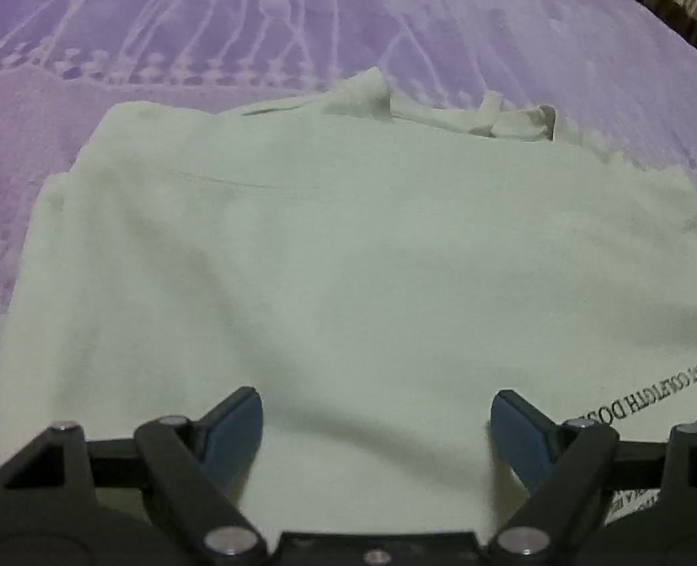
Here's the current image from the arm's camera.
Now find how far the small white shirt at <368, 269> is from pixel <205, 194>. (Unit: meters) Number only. 0.073
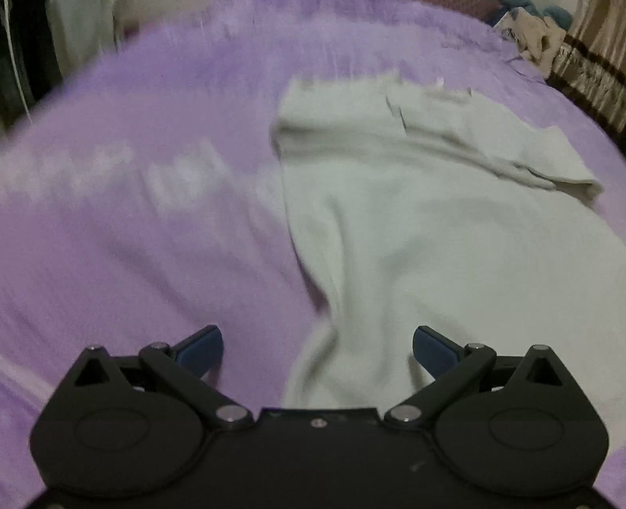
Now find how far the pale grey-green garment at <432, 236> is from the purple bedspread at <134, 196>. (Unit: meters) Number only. 0.240
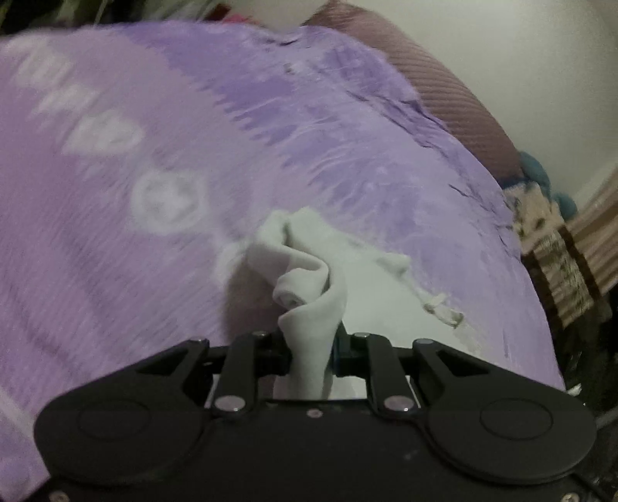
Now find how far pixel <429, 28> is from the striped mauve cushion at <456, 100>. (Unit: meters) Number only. 0.630
